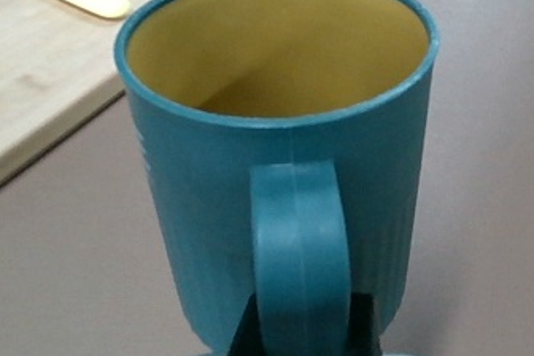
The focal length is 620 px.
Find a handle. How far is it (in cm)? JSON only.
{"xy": [301, 240], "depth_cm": 11.7}
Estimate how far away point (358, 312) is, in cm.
14.8
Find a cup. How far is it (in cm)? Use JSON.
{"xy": [275, 81], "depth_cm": 19.6}
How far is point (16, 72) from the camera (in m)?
0.318
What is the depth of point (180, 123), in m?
0.129
